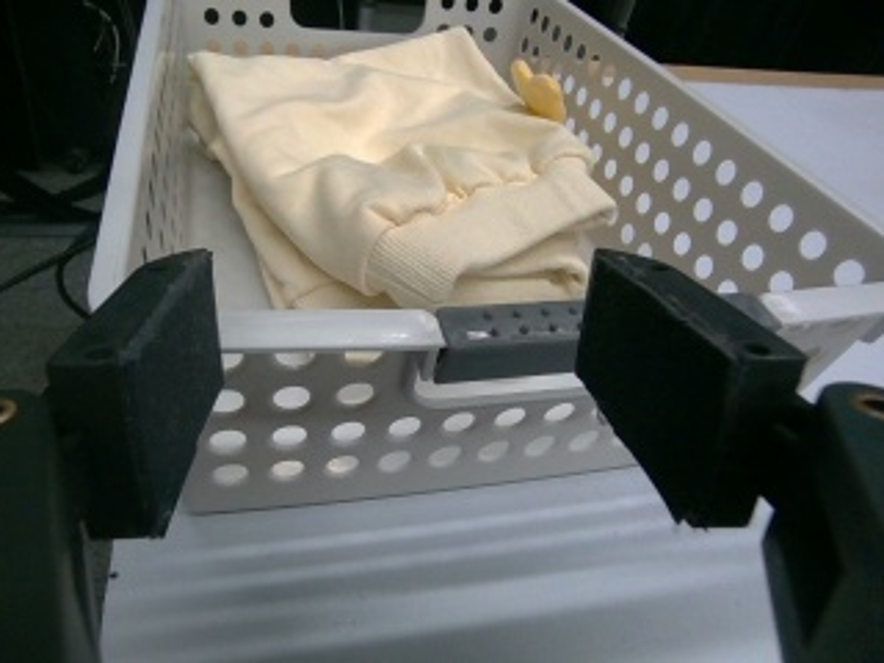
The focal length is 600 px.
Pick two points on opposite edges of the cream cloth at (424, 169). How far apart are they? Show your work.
True size ≈ 14.5 cm
Edge pixels: (233, 186), (591, 156)
Apparent size = √((591 - 233)² + (186 - 156)²) = 359 px
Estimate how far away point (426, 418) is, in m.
0.154
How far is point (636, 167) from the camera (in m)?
0.261
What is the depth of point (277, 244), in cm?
22.4
